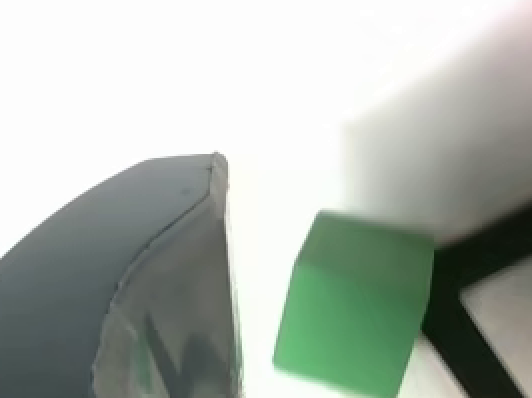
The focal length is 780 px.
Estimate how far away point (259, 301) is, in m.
0.286
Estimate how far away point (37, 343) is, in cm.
8.3
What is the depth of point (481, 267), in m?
0.257
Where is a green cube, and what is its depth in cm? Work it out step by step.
Position in the image: (351, 305)
Opposite edges: (336, 387), (375, 223)
Span in pixels = √((375 − 336)² + (387 − 223)²) = 169 px
Real span ≈ 5.4 cm
Distance = focal length × real span / span in pixels = 780 × 5.4 / 169 = 24.9 cm
